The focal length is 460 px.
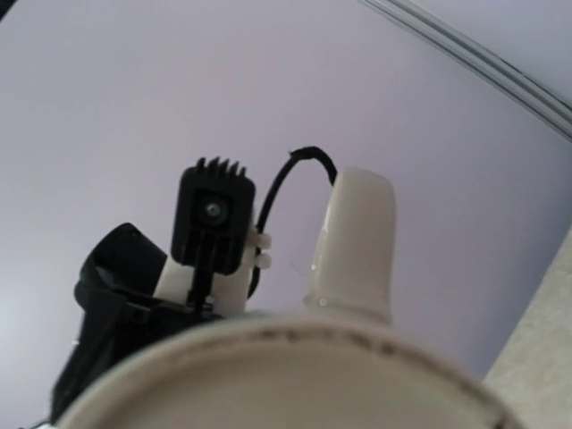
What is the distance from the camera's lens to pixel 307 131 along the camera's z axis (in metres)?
0.63

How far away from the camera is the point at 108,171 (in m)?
0.63

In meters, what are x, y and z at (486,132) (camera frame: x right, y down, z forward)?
(0.301, -0.121, 0.630)

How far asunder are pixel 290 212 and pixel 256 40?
258 millimetres

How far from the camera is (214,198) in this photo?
0.712 ft

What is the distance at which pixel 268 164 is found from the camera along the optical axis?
0.63 m

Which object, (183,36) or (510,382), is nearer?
(510,382)

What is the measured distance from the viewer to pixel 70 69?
64.4 centimetres

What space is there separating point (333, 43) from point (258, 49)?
110mm

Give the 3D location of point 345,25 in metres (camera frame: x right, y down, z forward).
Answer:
(0.095, -0.282, 0.645)

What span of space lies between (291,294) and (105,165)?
1.056 ft

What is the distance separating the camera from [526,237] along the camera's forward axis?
61.6cm

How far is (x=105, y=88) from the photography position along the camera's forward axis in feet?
2.10

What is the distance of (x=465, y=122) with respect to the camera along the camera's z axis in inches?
24.86

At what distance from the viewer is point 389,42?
642 mm

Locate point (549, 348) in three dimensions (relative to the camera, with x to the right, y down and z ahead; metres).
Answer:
(0.308, 0.153, 0.468)

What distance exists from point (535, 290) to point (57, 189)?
714mm

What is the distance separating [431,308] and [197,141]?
40.1cm

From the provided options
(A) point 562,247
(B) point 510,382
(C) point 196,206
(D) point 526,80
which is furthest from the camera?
(D) point 526,80

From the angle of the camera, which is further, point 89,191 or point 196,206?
point 89,191

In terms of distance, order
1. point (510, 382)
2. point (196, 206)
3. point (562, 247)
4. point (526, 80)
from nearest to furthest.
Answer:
point (196, 206), point (510, 382), point (562, 247), point (526, 80)

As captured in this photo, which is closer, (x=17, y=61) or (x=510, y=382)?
(x=510, y=382)

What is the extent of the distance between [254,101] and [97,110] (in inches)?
9.17
